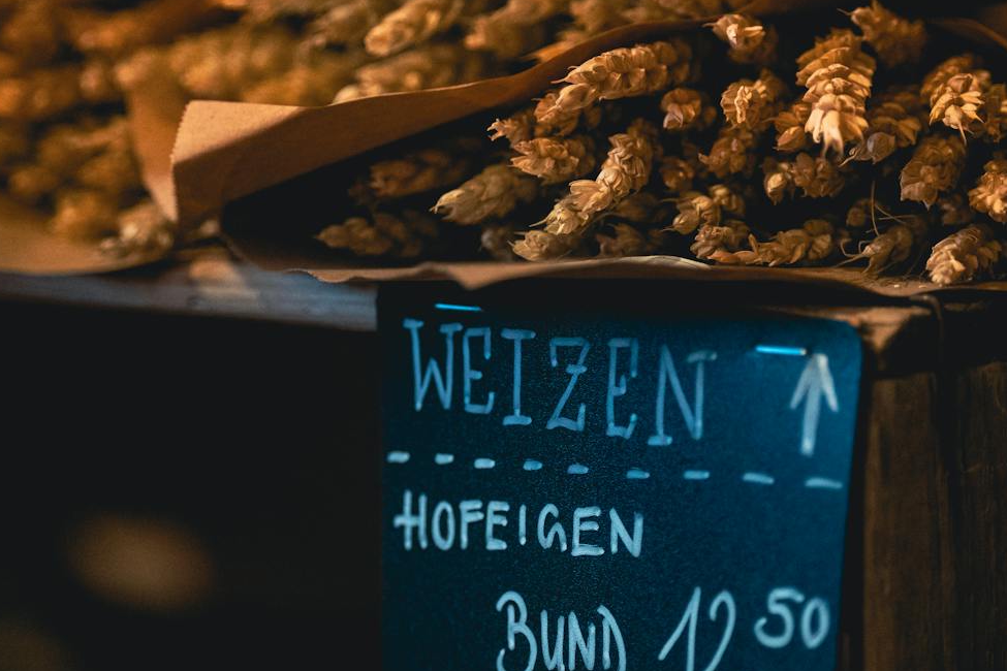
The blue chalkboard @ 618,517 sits 34 cm from the camera.
